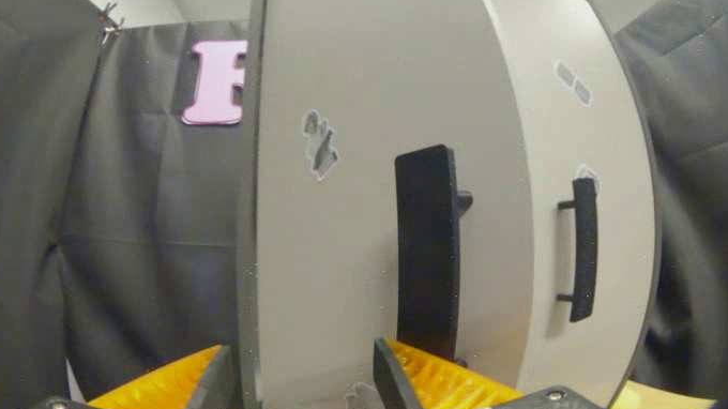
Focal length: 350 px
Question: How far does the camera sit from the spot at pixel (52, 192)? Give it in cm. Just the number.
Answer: 61.5

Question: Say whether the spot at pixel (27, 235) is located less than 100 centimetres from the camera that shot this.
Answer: yes

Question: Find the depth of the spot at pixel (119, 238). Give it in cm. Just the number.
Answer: 69.1

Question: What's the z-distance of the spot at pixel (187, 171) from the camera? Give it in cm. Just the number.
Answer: 77.5

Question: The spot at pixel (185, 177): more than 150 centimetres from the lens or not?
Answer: no

